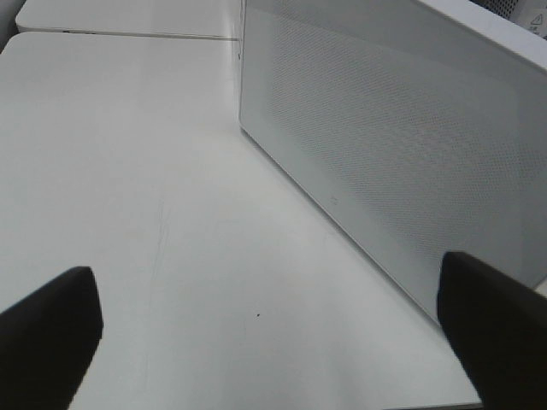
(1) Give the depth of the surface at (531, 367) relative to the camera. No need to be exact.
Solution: 3 inches.
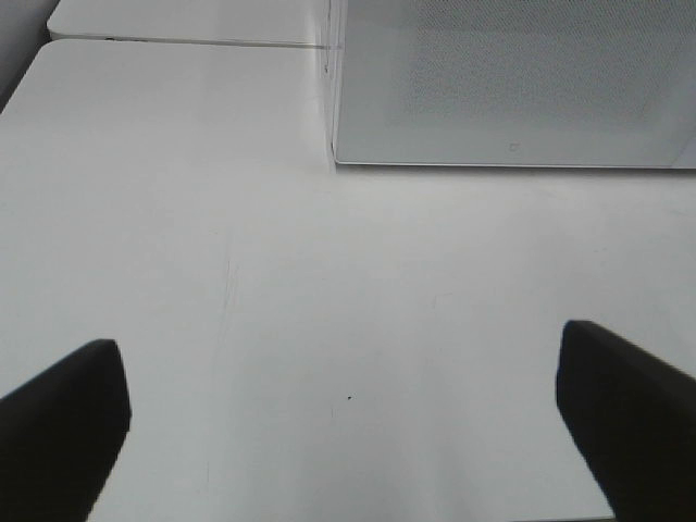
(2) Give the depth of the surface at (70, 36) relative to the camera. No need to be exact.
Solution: 27 inches.
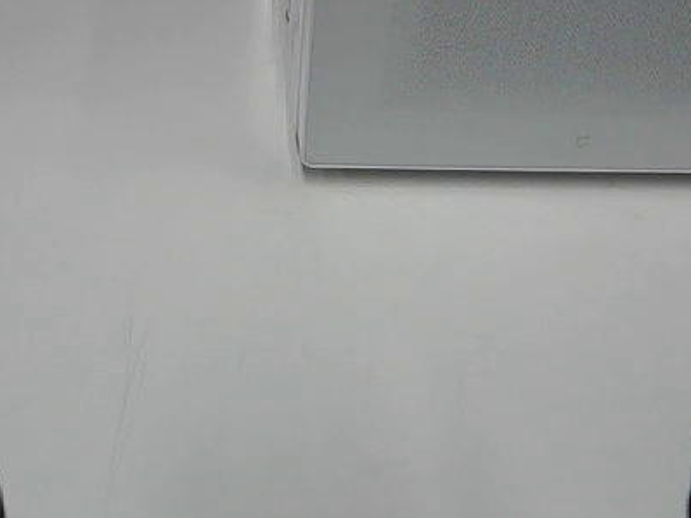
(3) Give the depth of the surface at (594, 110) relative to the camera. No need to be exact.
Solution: 19 inches.
